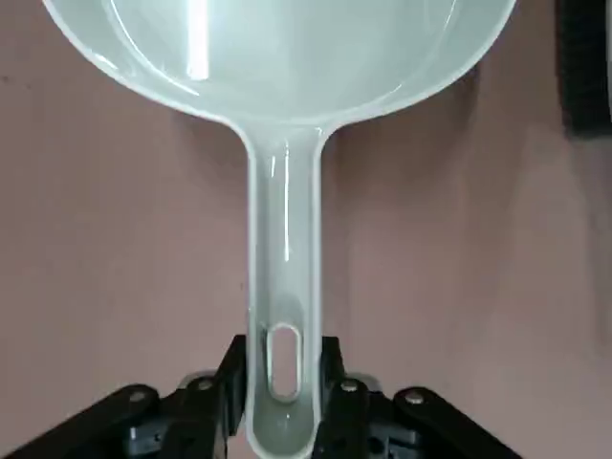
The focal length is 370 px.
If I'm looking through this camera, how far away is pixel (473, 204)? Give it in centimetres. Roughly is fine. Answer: 29 cm
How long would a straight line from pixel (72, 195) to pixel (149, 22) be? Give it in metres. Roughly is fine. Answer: 0.17 m
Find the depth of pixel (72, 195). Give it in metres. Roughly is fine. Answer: 0.29 m
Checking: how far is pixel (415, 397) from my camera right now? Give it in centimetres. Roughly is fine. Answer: 10 cm
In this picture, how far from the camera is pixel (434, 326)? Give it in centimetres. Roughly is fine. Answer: 31 cm
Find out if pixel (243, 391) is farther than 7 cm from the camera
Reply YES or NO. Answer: YES
